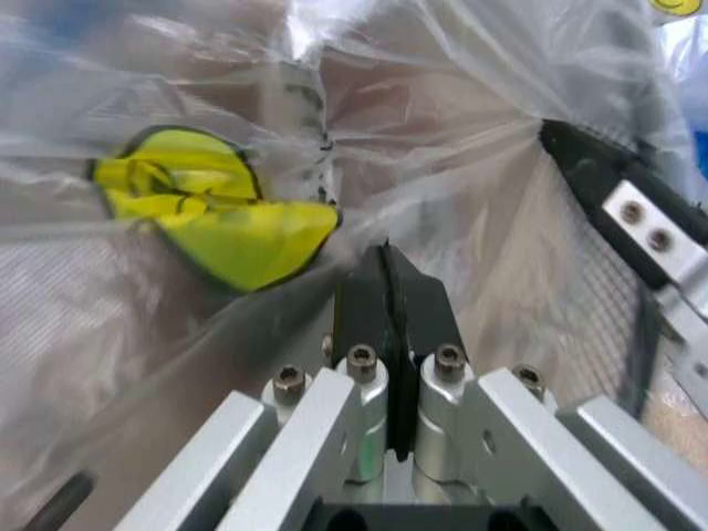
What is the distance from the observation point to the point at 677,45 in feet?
1.767

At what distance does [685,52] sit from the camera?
0.539 m

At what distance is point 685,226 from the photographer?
11.3 centimetres

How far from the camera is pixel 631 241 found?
0.124 m

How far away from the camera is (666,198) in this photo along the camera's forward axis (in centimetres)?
11.8
